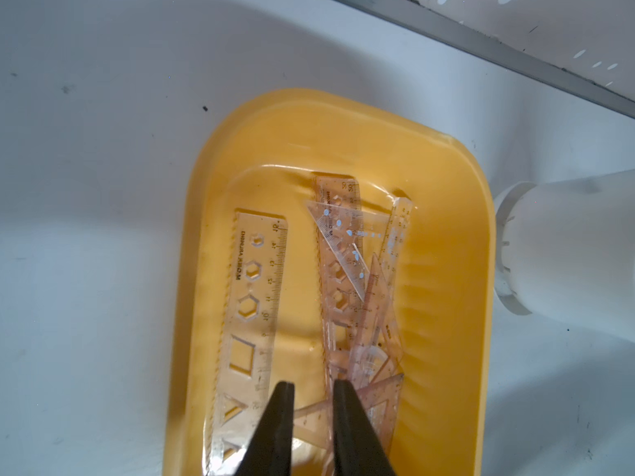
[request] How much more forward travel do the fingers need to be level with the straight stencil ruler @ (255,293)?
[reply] 70 mm
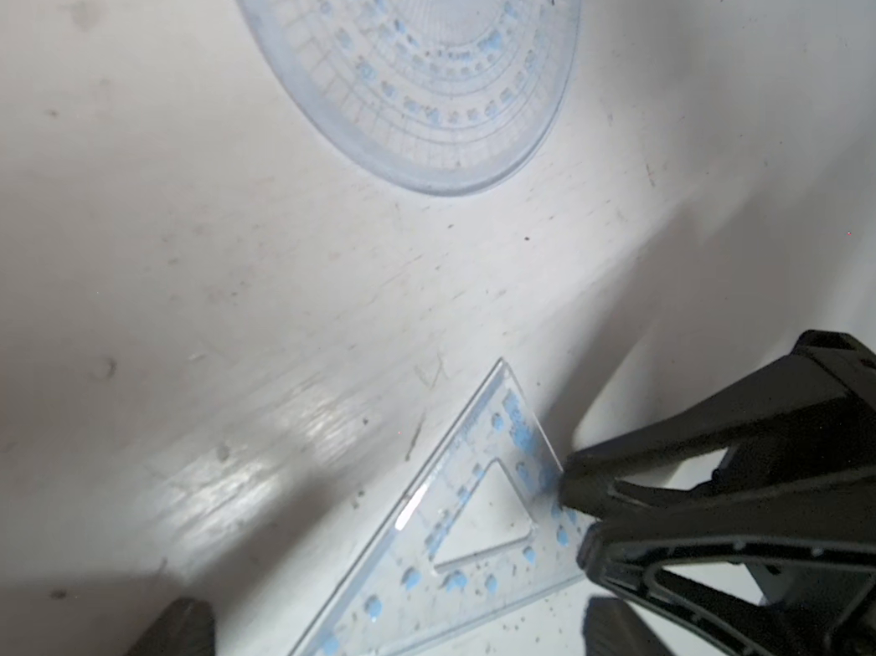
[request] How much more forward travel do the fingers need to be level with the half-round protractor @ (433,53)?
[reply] 72 mm
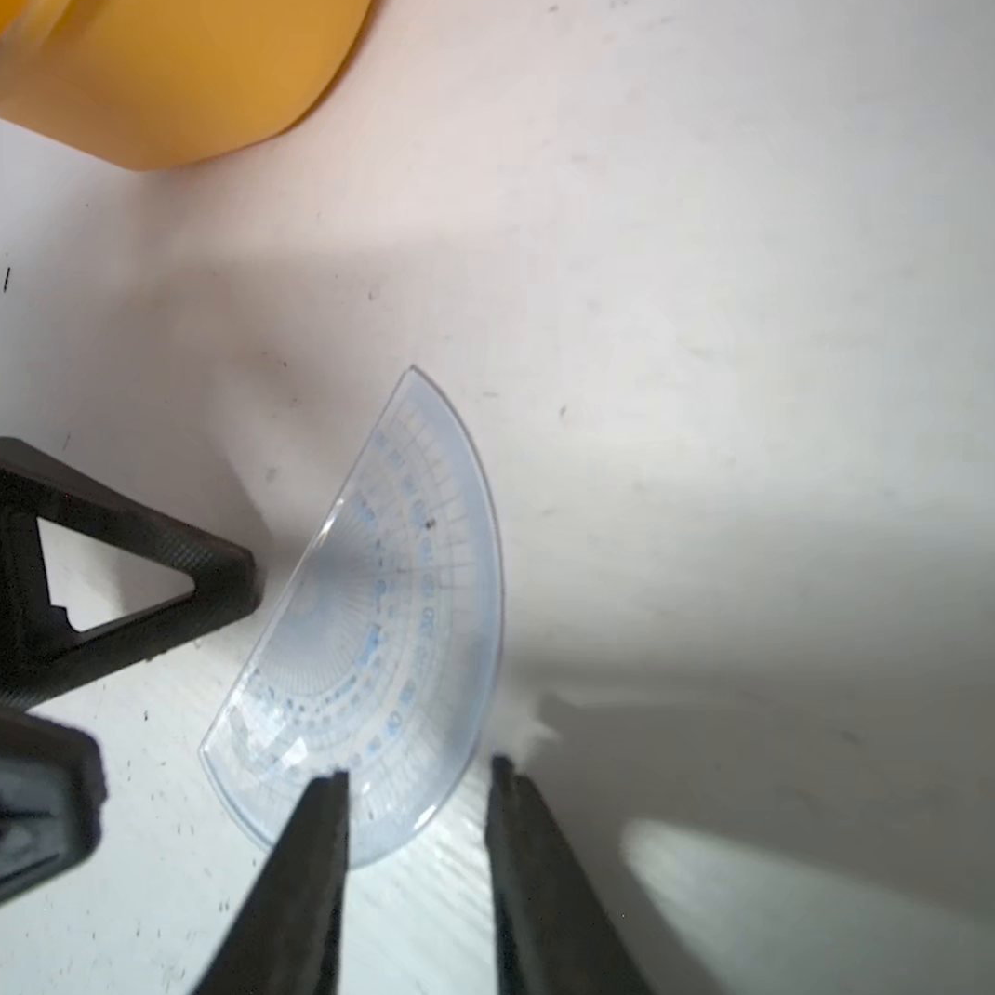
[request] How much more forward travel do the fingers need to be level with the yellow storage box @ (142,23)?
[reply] 88 mm
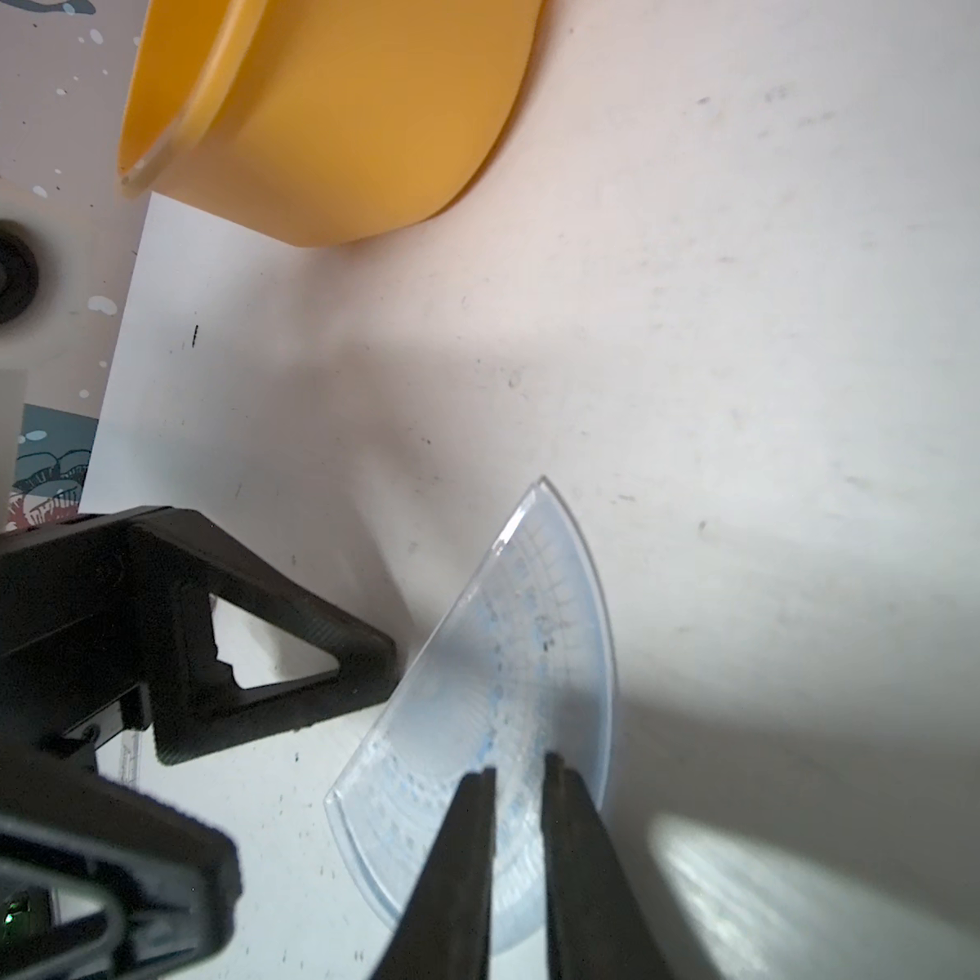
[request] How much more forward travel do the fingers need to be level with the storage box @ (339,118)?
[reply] 77 mm
